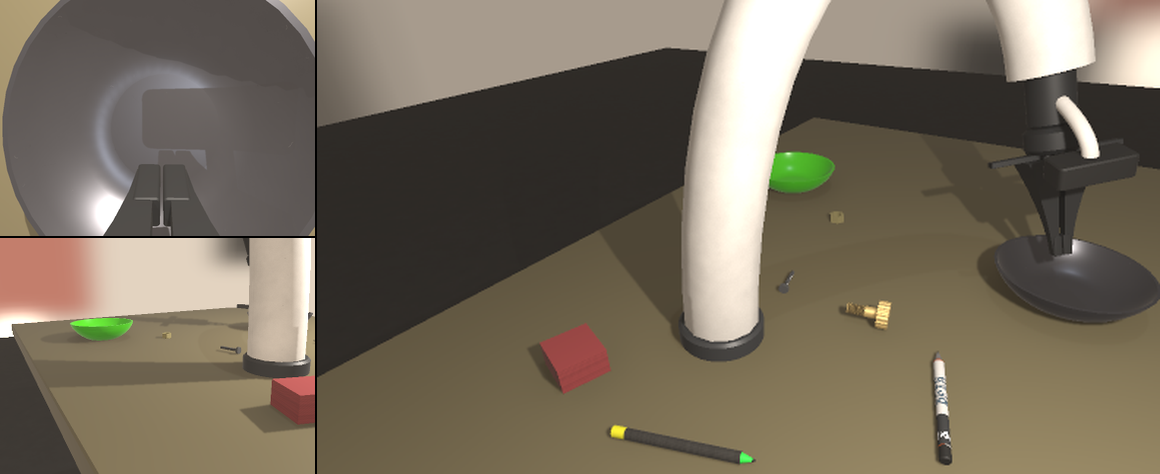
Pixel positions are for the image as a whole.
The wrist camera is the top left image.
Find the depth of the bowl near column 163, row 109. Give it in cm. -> 14.6 centimetres.
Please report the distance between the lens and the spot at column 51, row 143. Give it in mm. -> 142 millimetres.
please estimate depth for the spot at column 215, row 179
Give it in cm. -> 14.2 centimetres.
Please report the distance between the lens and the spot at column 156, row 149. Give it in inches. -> 5.8 inches.
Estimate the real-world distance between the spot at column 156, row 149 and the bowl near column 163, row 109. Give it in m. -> 0.024 metres.
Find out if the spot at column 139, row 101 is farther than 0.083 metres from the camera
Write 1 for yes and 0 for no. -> 1
